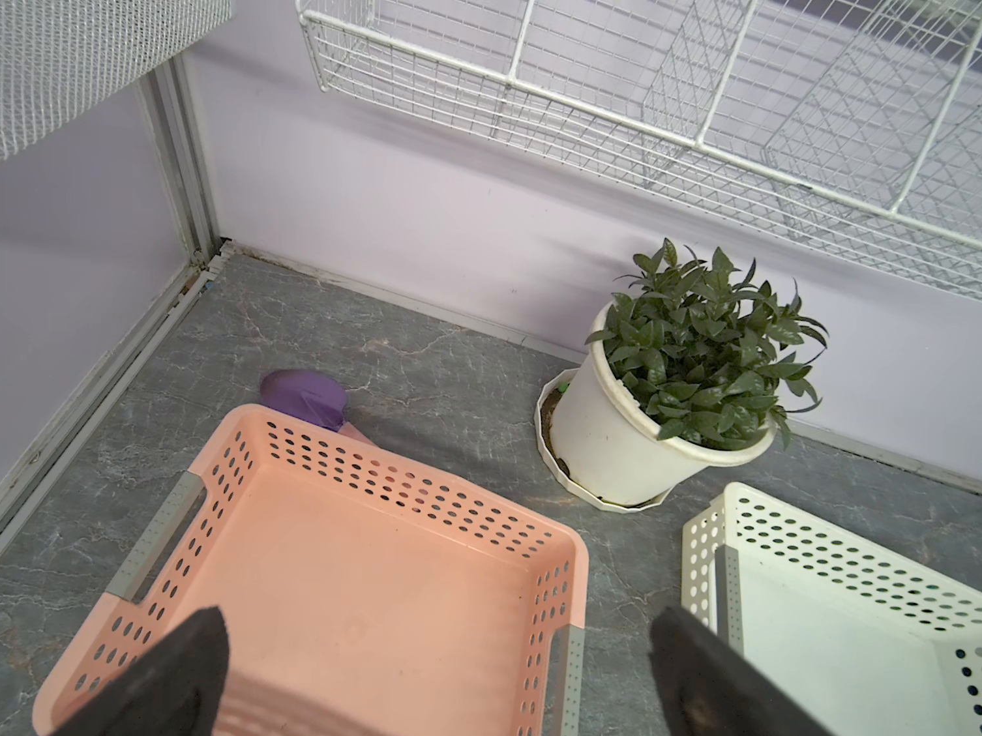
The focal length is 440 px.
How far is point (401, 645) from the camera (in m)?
0.350
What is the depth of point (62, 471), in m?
0.380
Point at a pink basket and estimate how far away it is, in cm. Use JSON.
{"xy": [408, 474], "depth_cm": 36.1}
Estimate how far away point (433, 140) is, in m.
0.443
